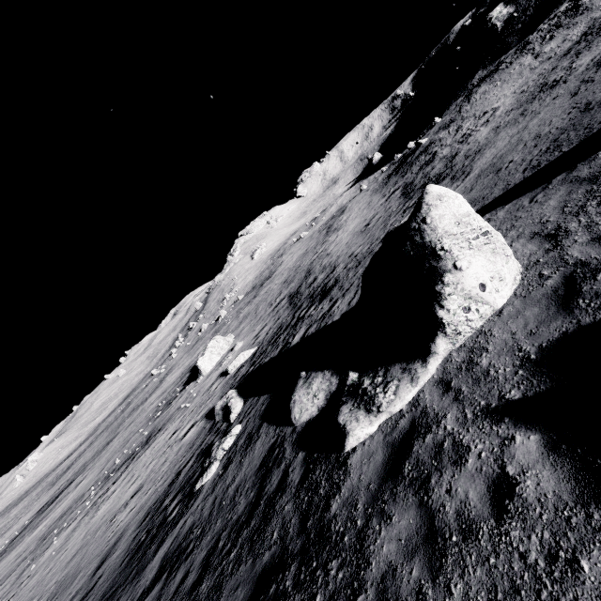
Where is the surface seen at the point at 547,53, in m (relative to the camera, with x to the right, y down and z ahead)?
(25.25, -25.25, 30.78)

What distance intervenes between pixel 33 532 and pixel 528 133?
176 ft

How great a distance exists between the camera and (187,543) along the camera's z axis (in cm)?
986

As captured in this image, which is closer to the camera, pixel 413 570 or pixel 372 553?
pixel 413 570

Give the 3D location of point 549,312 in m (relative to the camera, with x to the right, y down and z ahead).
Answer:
(4.54, 0.21, 5.47)

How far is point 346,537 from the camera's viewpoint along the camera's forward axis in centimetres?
524

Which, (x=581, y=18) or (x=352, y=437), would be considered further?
(x=581, y=18)

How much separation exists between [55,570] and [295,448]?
69.2 feet

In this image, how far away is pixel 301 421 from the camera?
9875mm

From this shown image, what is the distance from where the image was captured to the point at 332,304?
1830cm

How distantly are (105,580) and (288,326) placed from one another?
635 inches

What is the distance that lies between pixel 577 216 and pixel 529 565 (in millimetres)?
7255

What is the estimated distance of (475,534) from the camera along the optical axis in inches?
149

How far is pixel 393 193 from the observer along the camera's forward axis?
3634cm

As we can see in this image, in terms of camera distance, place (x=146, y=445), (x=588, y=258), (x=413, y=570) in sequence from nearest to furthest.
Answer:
(x=413, y=570), (x=588, y=258), (x=146, y=445)

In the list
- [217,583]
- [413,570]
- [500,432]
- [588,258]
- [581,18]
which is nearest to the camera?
[413,570]

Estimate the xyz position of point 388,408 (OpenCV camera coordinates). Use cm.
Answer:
(198, 245, 679)

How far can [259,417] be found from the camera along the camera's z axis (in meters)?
13.2

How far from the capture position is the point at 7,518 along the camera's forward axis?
52.7 m

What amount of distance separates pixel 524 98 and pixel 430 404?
30.0 metres

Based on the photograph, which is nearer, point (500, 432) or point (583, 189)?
point (500, 432)

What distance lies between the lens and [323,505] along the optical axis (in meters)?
6.28

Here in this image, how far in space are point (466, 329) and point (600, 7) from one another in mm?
43552
